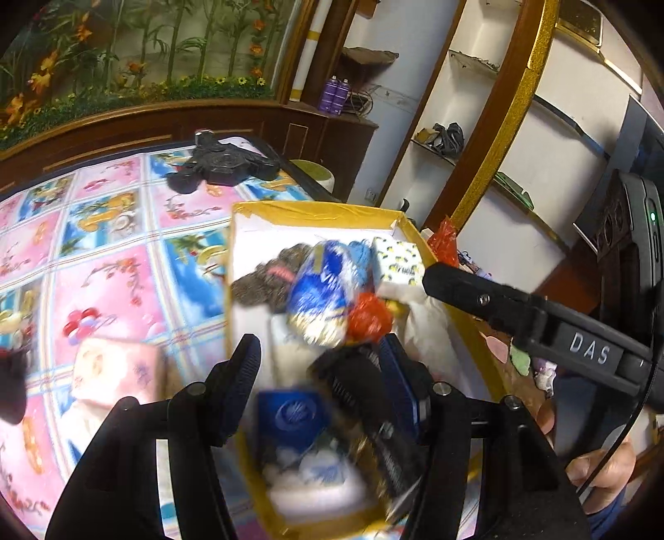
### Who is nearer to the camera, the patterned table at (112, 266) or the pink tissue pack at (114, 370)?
The pink tissue pack

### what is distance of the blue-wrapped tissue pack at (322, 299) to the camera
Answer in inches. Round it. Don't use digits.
Seven inches

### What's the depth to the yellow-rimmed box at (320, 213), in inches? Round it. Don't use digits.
Twelve inches

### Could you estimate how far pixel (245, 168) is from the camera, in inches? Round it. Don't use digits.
Fifteen inches

